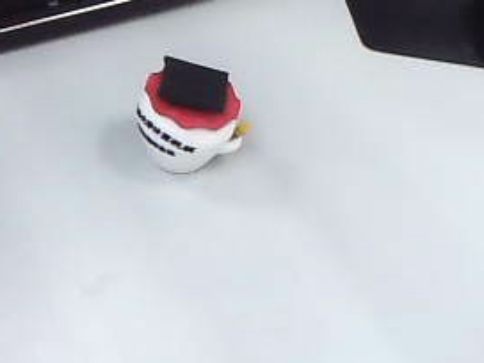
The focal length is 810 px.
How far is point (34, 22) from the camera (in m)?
0.472
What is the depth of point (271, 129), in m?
0.507
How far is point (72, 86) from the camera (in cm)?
47.4
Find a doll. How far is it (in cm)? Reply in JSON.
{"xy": [187, 116], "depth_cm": 41.3}
